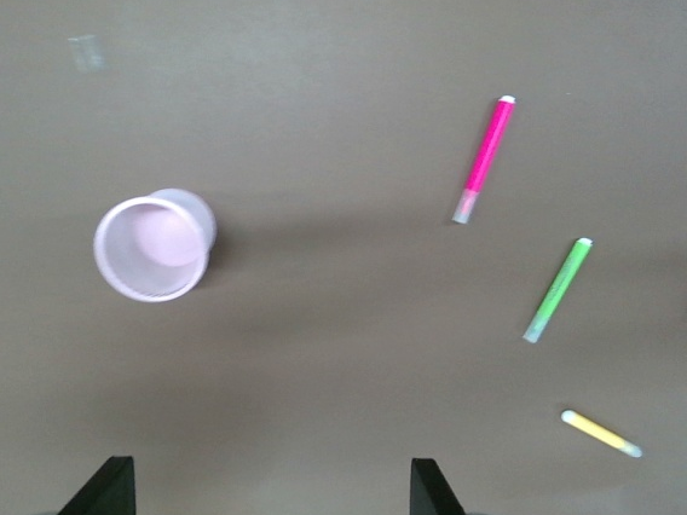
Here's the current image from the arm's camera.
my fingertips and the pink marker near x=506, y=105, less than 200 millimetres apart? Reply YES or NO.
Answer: NO
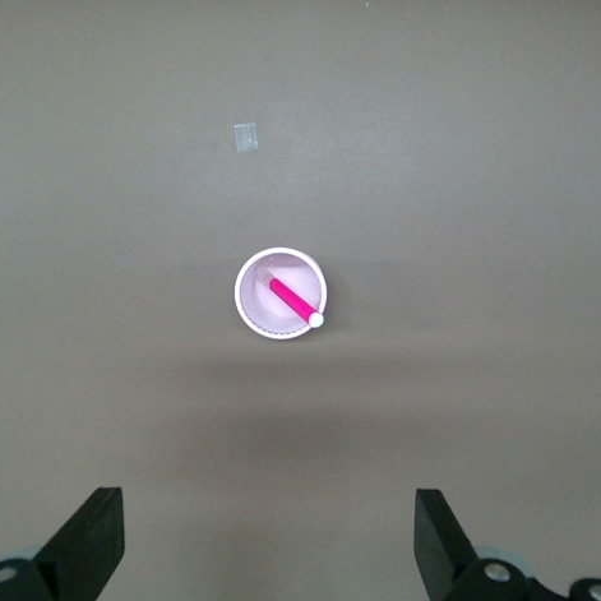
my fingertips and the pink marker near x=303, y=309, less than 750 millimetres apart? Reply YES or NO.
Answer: YES
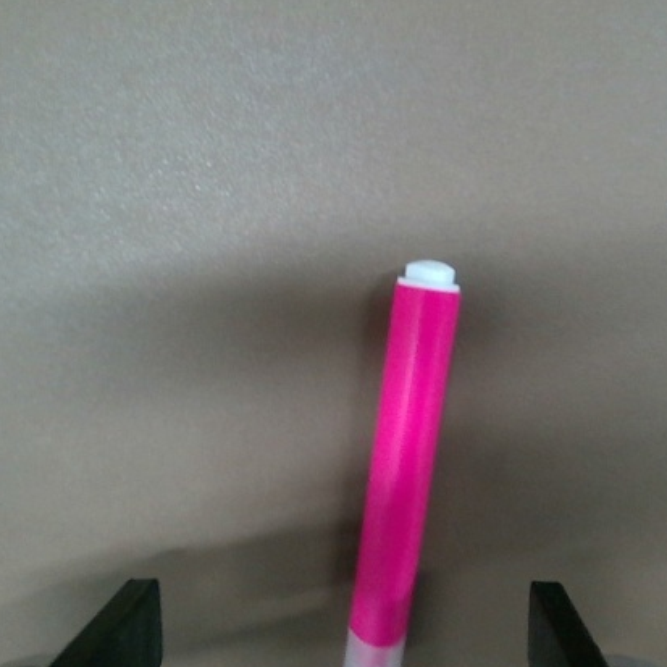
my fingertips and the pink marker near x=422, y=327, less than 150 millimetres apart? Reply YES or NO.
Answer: YES
